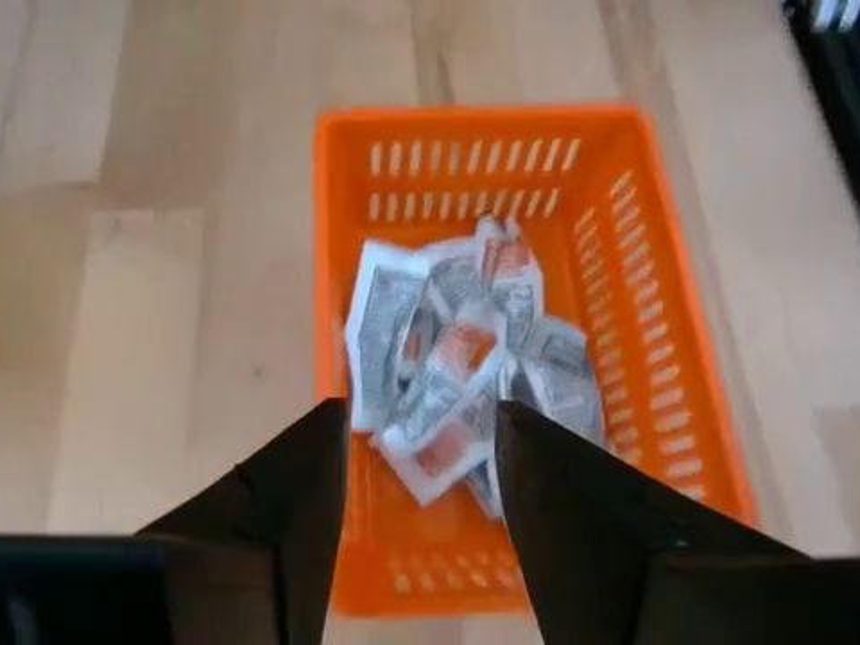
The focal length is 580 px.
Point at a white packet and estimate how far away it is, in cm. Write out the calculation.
Location: (393, 267)
Edge pixels: (344, 330), (404, 345)
Size in pixels = sqrt((404 - 344)^2 + (345 - 330)^2) = 62 px
Actual size ≈ 2.1 cm
Distance from the camera = focal length * actual size / size in pixels = 580 * 2.1 / 62 = 19.6 cm
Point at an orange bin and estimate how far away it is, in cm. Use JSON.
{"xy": [420, 169], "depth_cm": 21.0}
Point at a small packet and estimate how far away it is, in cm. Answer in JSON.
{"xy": [455, 377], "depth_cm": 19.6}
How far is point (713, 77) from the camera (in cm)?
27.3
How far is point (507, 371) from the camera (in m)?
0.20
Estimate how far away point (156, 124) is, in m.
0.26
